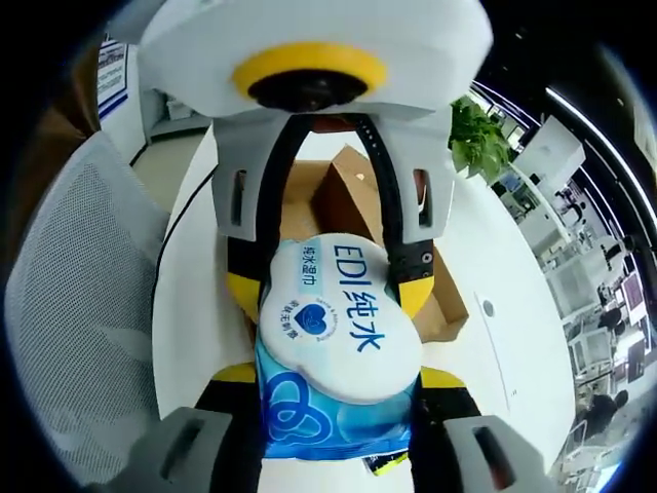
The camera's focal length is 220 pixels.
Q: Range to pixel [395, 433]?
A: 69 mm
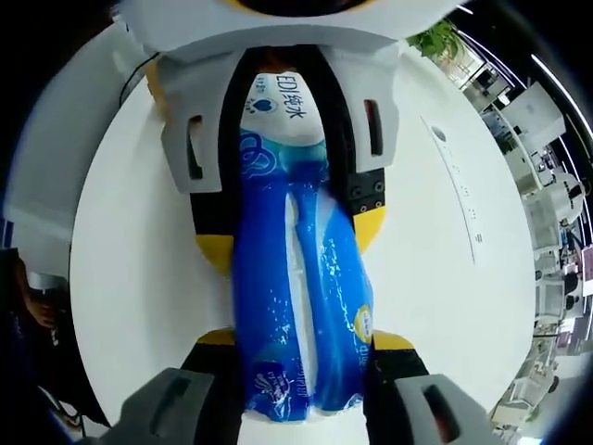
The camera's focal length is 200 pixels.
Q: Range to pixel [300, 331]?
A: 73 mm
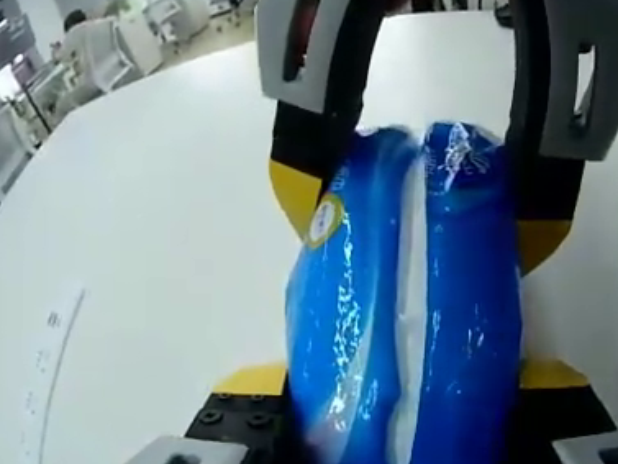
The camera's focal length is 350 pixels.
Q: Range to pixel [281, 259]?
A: 207 mm
